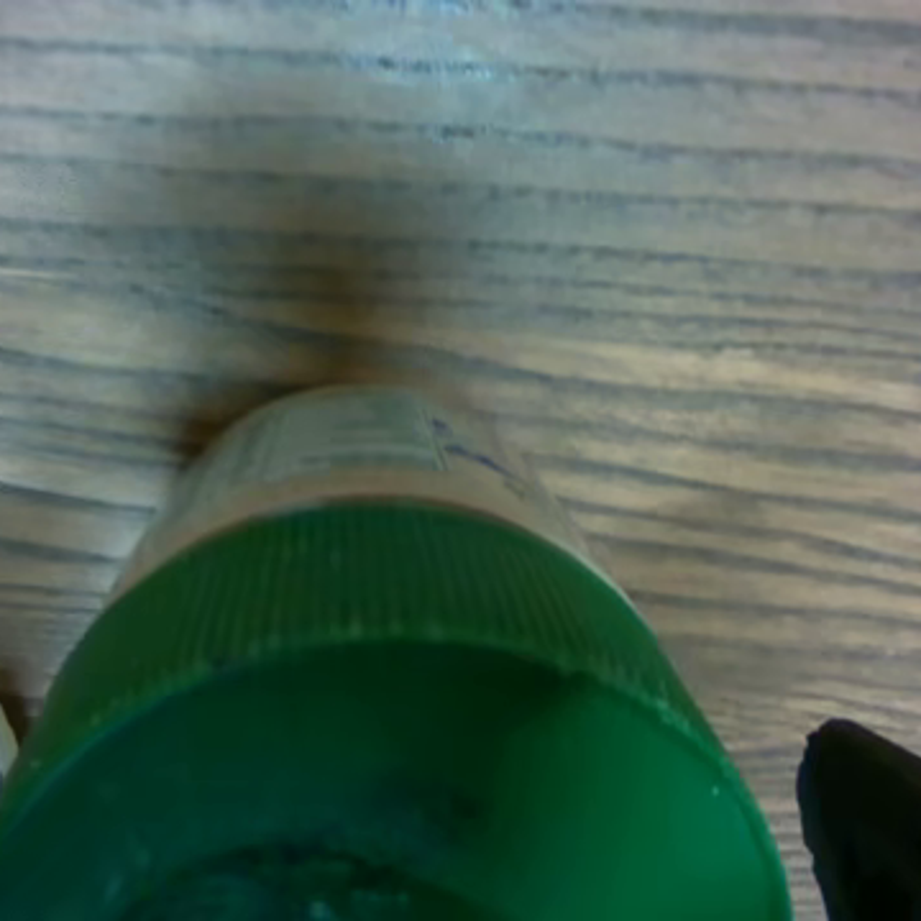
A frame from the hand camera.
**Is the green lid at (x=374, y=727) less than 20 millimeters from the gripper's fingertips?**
Nope.

